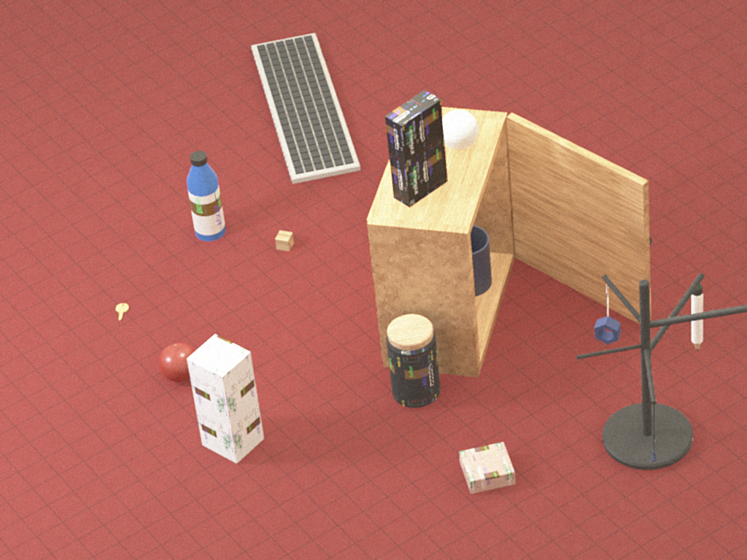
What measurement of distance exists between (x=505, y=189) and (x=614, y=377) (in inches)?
15.40

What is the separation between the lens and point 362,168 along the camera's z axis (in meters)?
5.032

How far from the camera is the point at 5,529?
173.79 inches

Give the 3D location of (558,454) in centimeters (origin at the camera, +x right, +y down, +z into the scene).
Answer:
(30.5, 28.8, 443.5)

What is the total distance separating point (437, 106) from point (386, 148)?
0.717 metres

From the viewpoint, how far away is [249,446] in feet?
14.743

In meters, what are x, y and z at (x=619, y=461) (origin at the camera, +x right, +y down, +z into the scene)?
(0.403, 0.298, 4.403)

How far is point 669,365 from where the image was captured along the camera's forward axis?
14.993 feet

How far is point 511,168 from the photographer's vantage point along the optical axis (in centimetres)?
466.2

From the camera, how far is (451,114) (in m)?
4.501

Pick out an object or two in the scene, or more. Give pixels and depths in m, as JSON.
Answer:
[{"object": "keyboard", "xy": [305, 109], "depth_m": 5.158}, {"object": "box", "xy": [225, 398], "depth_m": 4.381}]

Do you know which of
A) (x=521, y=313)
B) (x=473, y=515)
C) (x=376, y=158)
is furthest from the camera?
(x=376, y=158)

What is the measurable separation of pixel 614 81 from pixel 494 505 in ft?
3.703

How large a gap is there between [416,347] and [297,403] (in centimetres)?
25.6

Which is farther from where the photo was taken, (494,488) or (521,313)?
(521,313)

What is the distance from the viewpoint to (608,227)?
14.954ft

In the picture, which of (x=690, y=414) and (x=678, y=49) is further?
(x=678, y=49)

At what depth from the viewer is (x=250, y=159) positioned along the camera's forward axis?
5.080 m
